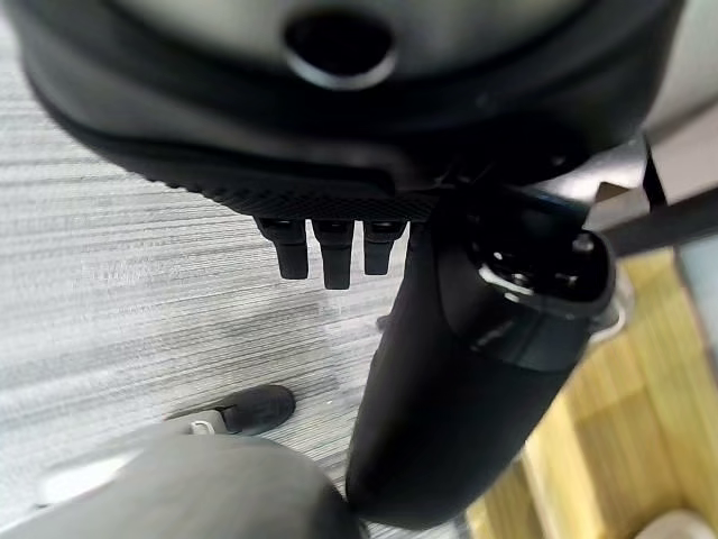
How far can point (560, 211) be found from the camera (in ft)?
0.20

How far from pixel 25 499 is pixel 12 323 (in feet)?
0.76

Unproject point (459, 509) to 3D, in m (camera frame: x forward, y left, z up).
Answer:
(0.077, -0.019, -0.051)

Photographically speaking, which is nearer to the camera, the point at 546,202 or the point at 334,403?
the point at 546,202

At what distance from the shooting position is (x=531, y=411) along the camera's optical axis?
0.06 metres

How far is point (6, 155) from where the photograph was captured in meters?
0.47

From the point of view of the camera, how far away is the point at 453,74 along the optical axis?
44mm

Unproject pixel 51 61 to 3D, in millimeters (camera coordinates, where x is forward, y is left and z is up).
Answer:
(43, 42, 28)

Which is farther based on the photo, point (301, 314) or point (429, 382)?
point (301, 314)

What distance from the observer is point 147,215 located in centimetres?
50.7

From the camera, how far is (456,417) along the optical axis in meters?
0.06

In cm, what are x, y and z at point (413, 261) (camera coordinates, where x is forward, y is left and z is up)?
(6.7, -0.7, 0.4)

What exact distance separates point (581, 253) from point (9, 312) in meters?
0.66

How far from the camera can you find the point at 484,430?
61 mm

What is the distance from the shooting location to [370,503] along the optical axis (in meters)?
0.08

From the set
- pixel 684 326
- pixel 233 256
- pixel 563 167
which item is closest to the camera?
pixel 563 167

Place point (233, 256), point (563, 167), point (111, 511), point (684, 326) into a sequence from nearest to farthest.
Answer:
point (563, 167)
point (111, 511)
point (684, 326)
point (233, 256)

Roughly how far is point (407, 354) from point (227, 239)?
52.9cm

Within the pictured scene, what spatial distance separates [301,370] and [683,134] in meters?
0.51

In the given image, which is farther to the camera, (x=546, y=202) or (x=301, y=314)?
(x=301, y=314)

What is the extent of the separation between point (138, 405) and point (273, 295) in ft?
0.78

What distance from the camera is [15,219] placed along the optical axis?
46.4cm

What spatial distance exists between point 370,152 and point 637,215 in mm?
232
